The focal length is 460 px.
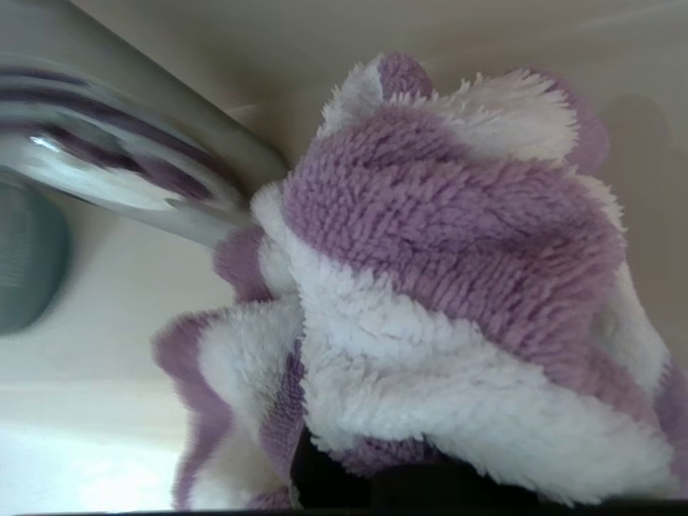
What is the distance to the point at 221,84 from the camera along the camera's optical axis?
7.03 inches

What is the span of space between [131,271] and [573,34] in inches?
7.28

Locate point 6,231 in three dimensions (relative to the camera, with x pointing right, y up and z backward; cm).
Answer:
(-13.4, 1.0, -19.6)

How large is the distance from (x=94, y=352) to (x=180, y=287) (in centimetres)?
4.9

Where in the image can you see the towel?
(446, 287)

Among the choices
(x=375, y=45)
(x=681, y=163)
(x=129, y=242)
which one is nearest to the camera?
(x=681, y=163)

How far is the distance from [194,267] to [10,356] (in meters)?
0.104

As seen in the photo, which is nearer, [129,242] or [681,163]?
[681,163]

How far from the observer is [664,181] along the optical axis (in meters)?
0.118

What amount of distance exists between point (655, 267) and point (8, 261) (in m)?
0.233

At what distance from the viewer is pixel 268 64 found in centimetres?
16.6

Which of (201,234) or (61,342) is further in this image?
(61,342)

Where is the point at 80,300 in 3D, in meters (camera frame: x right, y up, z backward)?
(-0.111, -0.018, -0.206)

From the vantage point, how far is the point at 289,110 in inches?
6.88

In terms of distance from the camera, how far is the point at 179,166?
129 millimetres

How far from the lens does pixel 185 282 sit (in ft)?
0.603

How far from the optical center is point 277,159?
0.542ft

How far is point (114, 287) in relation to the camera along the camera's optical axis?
0.200 metres
